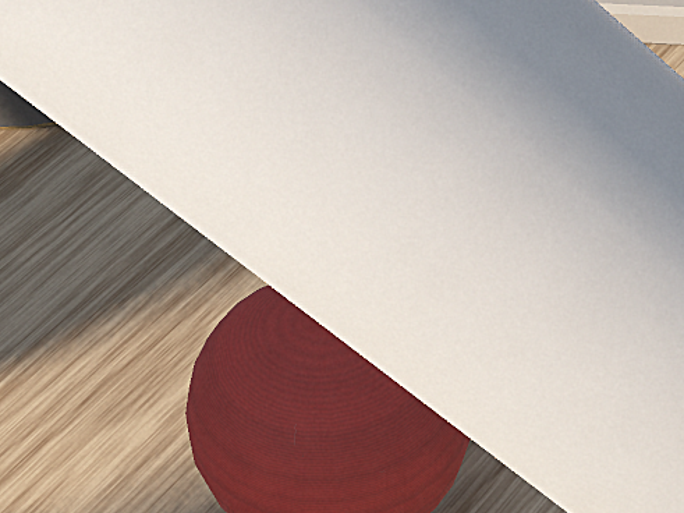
Determine whether the spot at pixel x=333, y=441 is positioned farther from the camera than the spot at pixel x=57, y=69. Write 1 for yes and 0 for no. 1
How far apart, point to point, are the spot at pixel x=222, y=350 and the spot at pixel x=333, y=441? Give it in mm. No need to be exact. Answer in a sentence. distance from the spot at pixel x=222, y=350 to the spot at pixel x=333, y=441 is roughly 34 mm
farther from camera: the spot at pixel x=617, y=236 than the spot at pixel x=34, y=496? Write 1 for yes and 0 for no. 0
